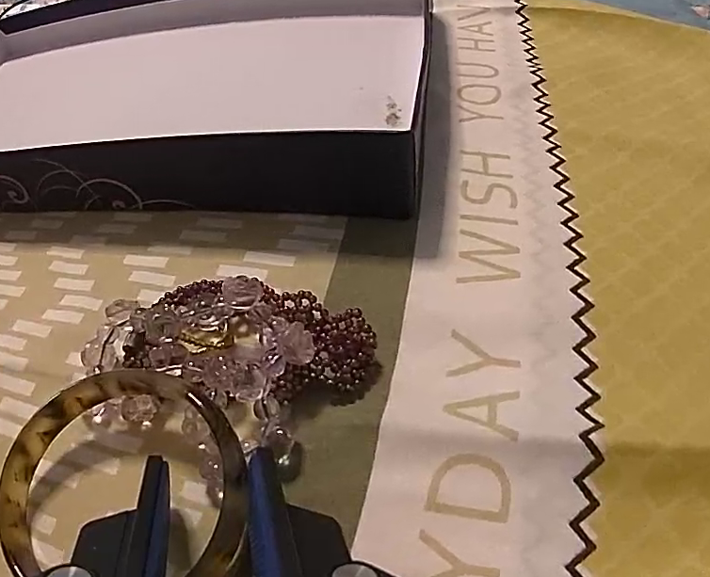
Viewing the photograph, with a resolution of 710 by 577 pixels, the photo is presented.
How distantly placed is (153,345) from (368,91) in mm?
150

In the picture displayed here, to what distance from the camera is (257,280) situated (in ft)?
0.540

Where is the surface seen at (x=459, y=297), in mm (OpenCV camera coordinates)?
(29, 2, 161)

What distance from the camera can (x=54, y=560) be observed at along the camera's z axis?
0.366 ft

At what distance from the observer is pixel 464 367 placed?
0.145 m

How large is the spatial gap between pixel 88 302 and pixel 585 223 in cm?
16.2

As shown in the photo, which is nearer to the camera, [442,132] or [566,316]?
[566,316]

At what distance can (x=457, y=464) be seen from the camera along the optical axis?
0.413ft

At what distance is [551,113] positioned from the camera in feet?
0.730

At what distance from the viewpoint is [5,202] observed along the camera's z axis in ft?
0.665

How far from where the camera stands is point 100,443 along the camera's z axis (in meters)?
0.134

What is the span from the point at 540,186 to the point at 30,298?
0.585ft

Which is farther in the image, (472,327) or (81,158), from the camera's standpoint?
(81,158)

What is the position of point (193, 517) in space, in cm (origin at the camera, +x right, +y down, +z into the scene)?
(-3.5, 5.2, 12.0)

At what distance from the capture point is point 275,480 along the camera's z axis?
0.108 m

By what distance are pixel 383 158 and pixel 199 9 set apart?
0.219 m

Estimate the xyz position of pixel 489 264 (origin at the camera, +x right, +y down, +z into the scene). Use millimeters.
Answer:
(40, -7, 169)

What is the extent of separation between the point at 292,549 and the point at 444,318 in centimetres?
8.4

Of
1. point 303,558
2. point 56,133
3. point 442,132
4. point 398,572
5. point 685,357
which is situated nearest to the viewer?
point 303,558

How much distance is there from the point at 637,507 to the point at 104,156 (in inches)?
7.40

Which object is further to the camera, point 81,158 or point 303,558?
point 81,158

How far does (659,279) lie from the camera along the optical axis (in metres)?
0.161

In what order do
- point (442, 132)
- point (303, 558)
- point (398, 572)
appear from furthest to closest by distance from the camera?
point (442, 132)
point (398, 572)
point (303, 558)
